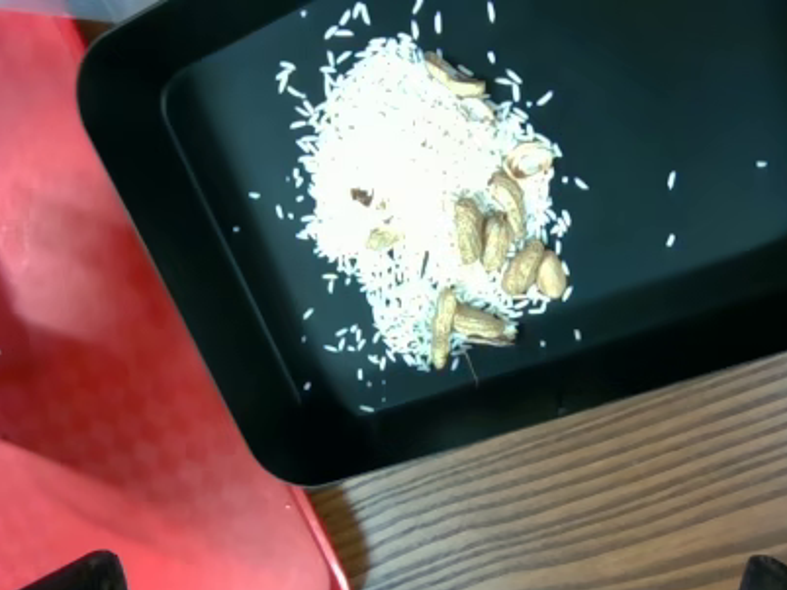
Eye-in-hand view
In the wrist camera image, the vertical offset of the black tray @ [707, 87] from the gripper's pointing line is 0.06 m up.
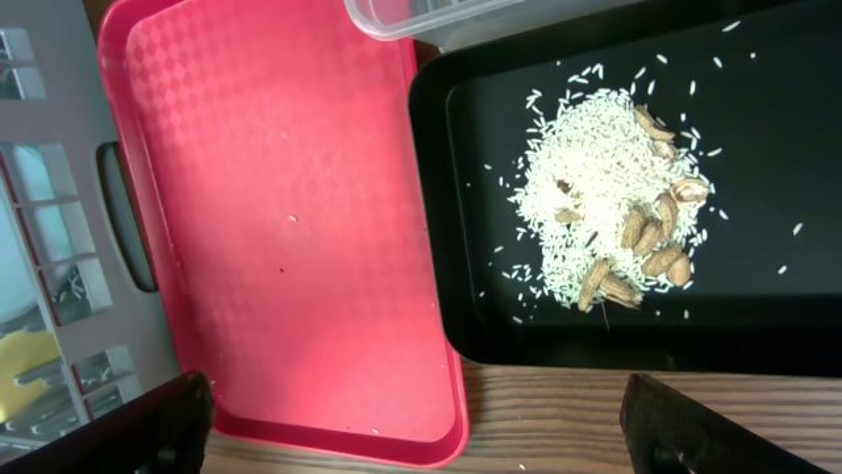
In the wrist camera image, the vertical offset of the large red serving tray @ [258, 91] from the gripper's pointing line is 0.04 m up.
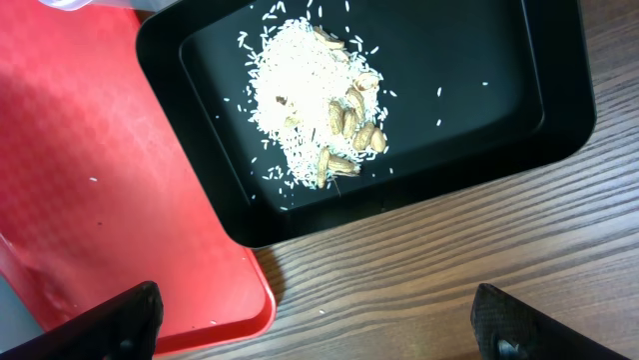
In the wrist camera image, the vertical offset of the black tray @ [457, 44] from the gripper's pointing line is 0.06 m up.
